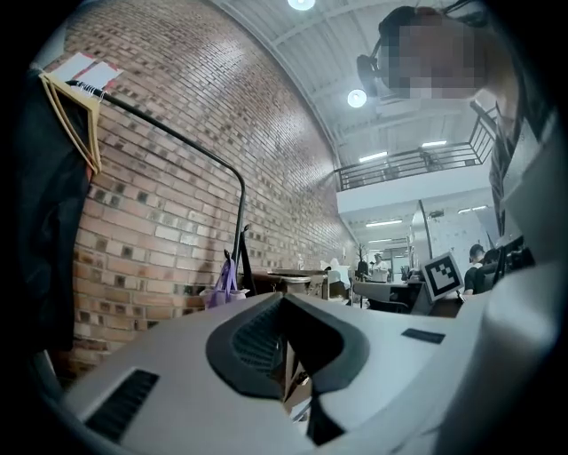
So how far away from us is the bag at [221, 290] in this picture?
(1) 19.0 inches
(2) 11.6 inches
1
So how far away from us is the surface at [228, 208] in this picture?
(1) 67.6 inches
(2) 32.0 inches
2
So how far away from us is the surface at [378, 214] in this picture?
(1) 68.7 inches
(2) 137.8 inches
2
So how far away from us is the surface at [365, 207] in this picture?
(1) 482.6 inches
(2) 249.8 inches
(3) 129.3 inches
3
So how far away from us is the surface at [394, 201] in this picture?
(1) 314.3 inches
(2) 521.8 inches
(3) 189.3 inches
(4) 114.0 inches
4
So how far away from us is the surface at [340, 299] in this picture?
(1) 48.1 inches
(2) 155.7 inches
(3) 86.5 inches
1
